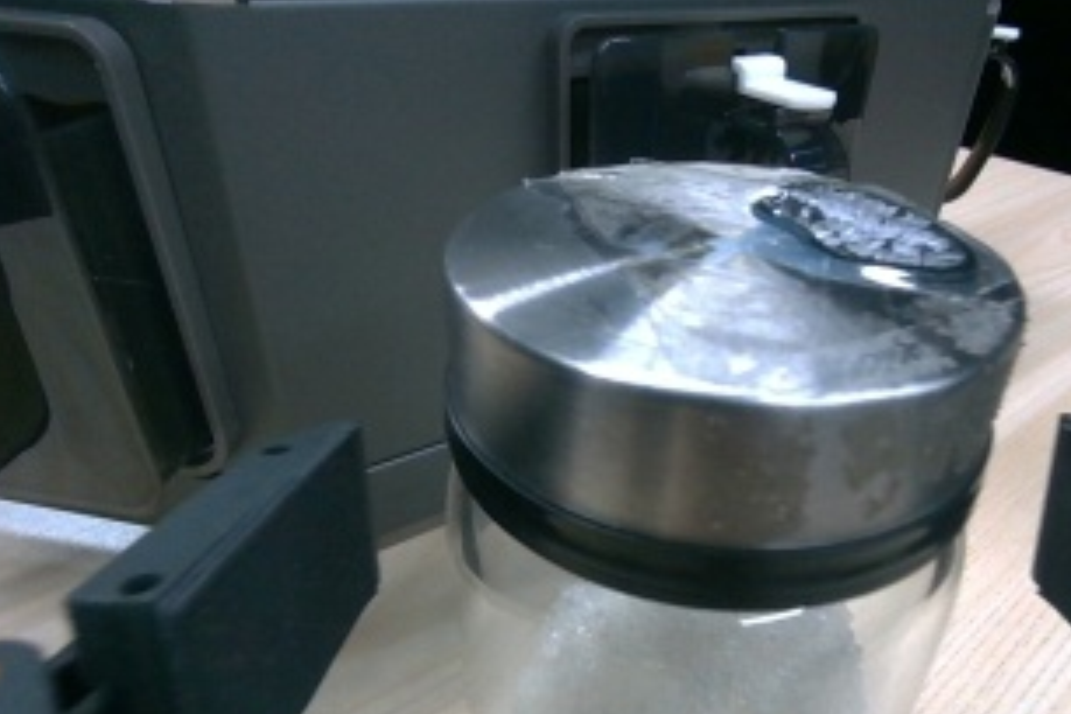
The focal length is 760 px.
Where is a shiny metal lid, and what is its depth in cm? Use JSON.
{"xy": [733, 330], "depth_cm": 5.4}
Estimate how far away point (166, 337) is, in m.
0.13
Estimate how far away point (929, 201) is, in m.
0.25
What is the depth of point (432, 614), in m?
0.17
